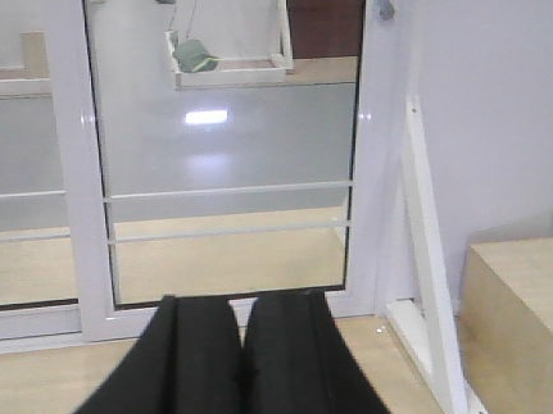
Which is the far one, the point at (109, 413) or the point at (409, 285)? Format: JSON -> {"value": "point at (409, 285)"}
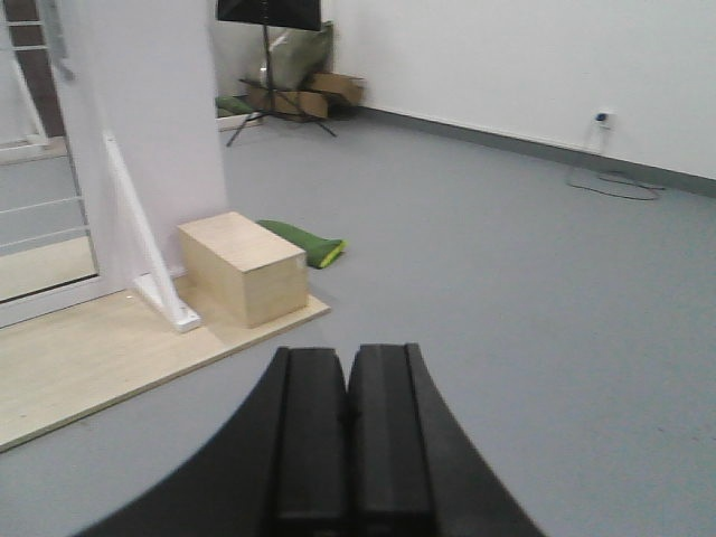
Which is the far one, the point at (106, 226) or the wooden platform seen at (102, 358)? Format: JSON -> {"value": "point at (106, 226)"}
